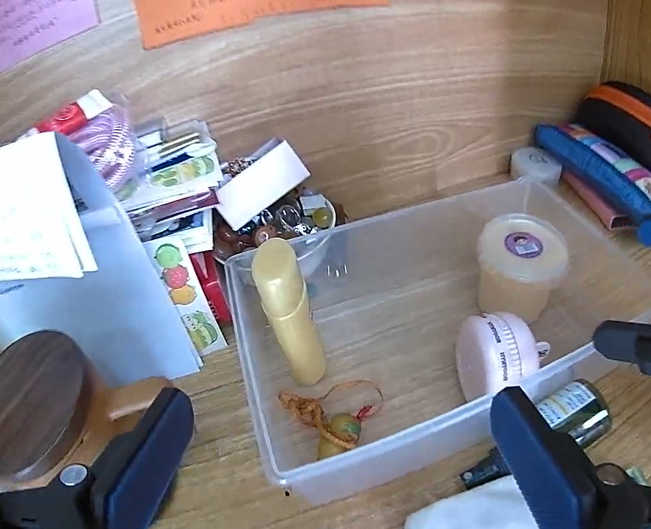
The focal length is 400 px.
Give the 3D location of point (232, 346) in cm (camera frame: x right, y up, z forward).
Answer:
(-7.4, -6.5, 30.8)

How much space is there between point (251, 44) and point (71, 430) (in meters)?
0.296

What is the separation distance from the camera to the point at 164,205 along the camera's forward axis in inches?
9.09

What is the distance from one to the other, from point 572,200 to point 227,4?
0.412 metres

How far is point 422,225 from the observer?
29.7 centimetres

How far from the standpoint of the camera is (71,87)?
0.823 feet

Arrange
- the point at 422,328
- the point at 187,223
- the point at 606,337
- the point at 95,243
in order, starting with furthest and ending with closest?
the point at 422,328 > the point at 187,223 > the point at 95,243 > the point at 606,337

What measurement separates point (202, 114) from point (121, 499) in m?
0.308

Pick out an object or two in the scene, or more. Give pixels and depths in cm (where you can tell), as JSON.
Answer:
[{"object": "wood-lidded cup", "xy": [31, 402], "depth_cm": 14.5}, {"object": "dark green jar", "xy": [576, 412], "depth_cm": 17.8}, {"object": "pink round gadget", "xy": [495, 352], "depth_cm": 19.8}, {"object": "yellow sunscreen bottle", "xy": [288, 310], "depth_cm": 21.5}, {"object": "clear plastic bin", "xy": [590, 359]}]

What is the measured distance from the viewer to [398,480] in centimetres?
21.2

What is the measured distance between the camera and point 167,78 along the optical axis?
0.921 ft

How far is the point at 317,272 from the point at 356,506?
179 millimetres

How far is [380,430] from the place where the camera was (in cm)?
24.0

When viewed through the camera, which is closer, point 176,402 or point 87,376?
point 176,402

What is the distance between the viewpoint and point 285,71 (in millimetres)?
312

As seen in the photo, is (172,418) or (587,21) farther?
(587,21)

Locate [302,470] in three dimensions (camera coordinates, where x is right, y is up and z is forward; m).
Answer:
(-0.011, -0.089, 0.156)

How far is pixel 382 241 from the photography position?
29.9cm
